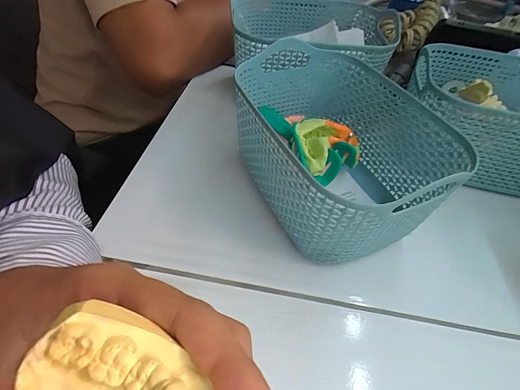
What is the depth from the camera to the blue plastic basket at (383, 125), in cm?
24.9
